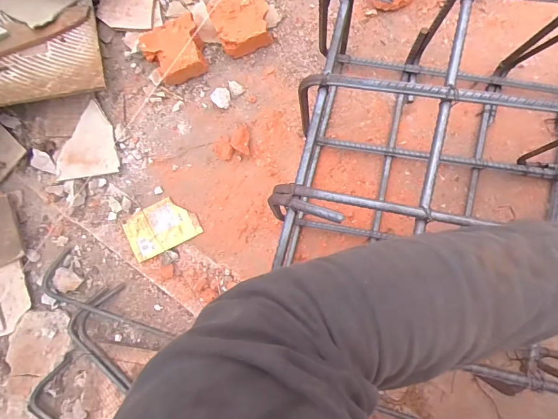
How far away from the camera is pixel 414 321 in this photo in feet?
0.581

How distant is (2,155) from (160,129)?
24.5cm

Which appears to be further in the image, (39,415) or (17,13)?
(17,13)

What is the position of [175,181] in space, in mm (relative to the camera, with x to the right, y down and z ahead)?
(-157, -43, 551)

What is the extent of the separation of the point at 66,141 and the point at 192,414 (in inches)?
21.87

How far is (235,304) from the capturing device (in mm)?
175

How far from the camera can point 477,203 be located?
52.0 cm

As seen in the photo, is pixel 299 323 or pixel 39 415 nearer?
pixel 299 323

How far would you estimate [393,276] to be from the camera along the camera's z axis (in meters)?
0.183

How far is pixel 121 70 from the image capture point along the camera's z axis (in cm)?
57.8

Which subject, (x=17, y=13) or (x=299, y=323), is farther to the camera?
(x=17, y=13)

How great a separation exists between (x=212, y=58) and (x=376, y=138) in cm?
28.3

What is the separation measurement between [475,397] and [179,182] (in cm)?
50.8

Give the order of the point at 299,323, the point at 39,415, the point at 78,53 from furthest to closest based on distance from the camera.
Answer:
1. the point at 78,53
2. the point at 39,415
3. the point at 299,323

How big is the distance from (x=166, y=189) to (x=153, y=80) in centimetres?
17.0

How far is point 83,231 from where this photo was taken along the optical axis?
1.790 feet

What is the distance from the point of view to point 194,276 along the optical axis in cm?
53.5

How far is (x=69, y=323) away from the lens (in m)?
0.520

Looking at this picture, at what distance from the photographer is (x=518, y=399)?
18.93 inches

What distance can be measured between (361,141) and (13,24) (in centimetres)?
53.5

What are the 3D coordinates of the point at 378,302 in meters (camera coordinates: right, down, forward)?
(0.047, 0.044, 0.174)

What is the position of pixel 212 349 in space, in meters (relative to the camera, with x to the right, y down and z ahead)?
(-0.028, 0.059, 0.153)

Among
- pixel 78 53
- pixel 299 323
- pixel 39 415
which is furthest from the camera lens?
pixel 78 53
